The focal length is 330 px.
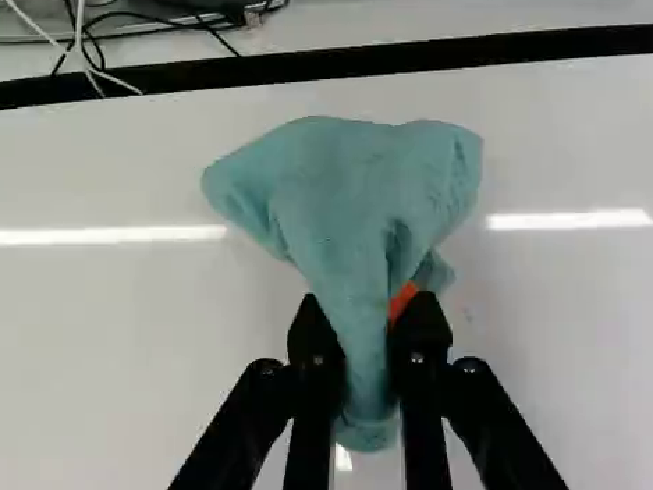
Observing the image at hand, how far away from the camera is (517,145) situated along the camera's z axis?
22.1 centimetres

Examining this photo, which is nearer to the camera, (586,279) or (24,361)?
(586,279)

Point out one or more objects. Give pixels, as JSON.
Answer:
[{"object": "blue-green towel", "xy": [359, 194]}]

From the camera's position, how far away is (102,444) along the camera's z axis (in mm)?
212

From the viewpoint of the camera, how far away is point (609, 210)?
0.649 ft

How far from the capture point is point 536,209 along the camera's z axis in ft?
0.677

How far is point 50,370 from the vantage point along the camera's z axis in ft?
0.757

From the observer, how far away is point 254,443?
11.7cm

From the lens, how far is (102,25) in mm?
299

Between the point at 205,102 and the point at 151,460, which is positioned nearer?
the point at 151,460

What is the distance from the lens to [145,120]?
0.915 ft

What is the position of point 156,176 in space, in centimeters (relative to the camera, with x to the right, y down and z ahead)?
(-12.5, -5.2, 26.2)

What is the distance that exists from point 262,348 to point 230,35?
25.6cm

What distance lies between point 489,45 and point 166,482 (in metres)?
0.371

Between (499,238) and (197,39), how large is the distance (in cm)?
29.4

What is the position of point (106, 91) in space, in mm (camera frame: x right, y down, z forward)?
(-191, -135, 305)

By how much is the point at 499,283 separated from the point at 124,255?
25.0 cm
